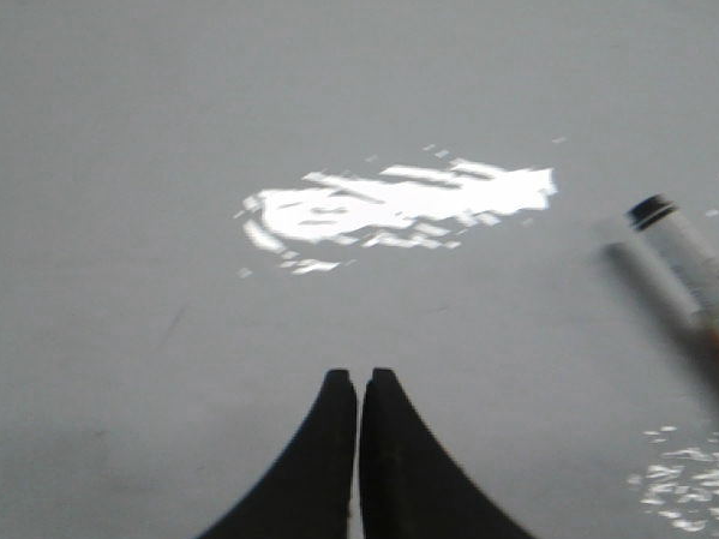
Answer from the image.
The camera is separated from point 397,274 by 21 centimeters.
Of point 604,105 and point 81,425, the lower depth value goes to point 81,425.
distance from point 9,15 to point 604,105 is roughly 25 centimeters
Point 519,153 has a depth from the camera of 24 centimeters.
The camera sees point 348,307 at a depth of 20 centimeters.
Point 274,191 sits 22 centimeters from the camera.
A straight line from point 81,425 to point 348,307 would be 9 centimeters long.
